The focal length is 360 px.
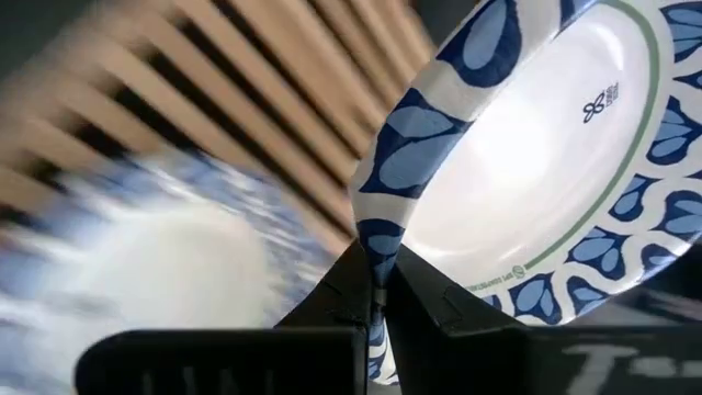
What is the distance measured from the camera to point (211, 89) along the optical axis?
22.0 centimetres

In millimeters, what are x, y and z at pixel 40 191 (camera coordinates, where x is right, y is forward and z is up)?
(-153, 174, 3)

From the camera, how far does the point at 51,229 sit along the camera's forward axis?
179mm

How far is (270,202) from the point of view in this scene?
0.256 m

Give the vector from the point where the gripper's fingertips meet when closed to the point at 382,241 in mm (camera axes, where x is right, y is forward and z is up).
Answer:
(-3, -26, 8)

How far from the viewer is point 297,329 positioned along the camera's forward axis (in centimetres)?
3.7

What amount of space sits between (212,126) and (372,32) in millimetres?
156

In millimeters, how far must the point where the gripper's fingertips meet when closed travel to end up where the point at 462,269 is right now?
63

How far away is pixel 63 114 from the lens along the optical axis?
0.579 feet

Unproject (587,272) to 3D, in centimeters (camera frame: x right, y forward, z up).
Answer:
(11.3, 16.8, -3.6)

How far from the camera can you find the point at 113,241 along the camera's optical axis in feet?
0.646

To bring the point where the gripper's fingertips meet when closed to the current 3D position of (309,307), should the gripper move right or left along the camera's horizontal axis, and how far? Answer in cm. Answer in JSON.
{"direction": "left", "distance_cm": 1.8}

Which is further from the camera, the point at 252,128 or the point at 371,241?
the point at 252,128

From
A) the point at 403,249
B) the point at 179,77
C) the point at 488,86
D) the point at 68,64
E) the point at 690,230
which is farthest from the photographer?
the point at 179,77

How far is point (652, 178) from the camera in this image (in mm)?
156

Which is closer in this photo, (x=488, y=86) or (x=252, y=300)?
(x=488, y=86)

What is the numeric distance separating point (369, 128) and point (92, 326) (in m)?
0.233

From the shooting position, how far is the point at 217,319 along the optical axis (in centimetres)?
24.1

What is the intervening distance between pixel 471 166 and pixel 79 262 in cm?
20.3

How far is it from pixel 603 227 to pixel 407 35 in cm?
23.0

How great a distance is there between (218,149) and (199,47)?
62 mm

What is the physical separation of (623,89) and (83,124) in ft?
0.814

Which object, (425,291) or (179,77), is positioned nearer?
(425,291)

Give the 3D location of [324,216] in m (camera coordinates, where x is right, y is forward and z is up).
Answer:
(-0.021, 0.287, -0.016)

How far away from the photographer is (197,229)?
0.225 metres

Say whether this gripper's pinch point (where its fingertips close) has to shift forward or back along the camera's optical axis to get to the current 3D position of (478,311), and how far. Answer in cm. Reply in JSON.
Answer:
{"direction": "back", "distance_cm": 4.6}

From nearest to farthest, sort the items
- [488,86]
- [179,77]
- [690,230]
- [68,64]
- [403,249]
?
[488,86], [403,249], [690,230], [68,64], [179,77]
